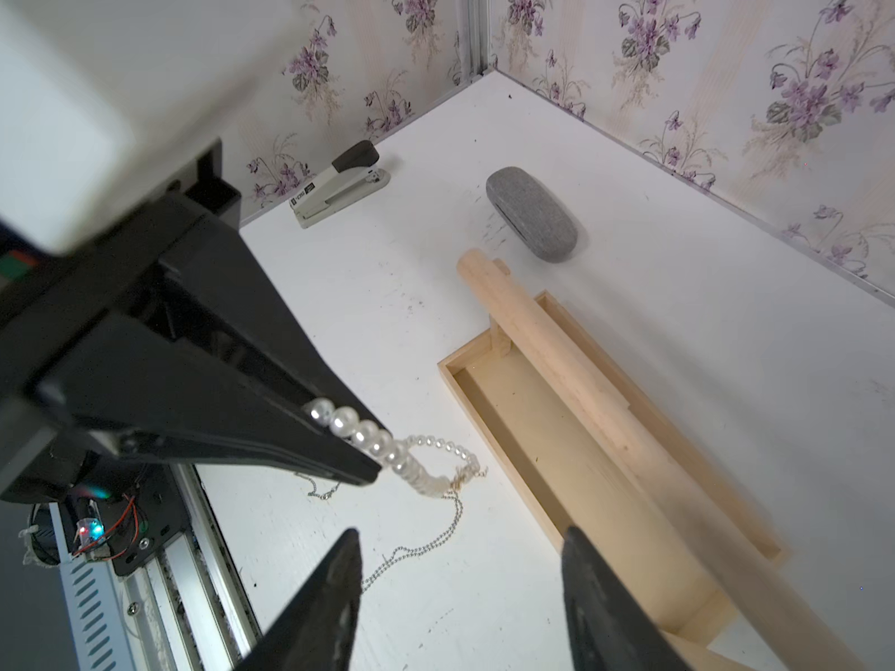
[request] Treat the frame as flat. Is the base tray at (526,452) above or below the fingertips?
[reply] The base tray at (526,452) appears above the fingertips in the frame.
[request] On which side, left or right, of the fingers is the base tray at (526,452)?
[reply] Hmm, right.
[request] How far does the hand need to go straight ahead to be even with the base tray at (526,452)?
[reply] 234 millimetres or so.
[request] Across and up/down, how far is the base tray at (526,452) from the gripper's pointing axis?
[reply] Shift 70 millimetres to the right and 188 millimetres down.
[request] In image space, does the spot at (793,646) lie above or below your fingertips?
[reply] In the camera image, the spot at (793,646) is below the fingertips.
